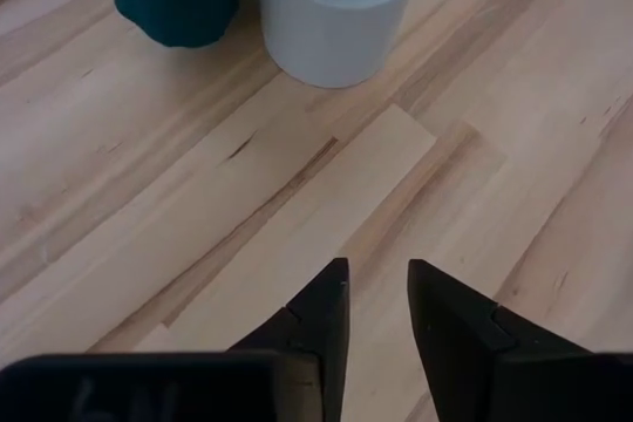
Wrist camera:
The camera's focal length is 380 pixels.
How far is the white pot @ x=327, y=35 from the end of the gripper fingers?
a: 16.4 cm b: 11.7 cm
a
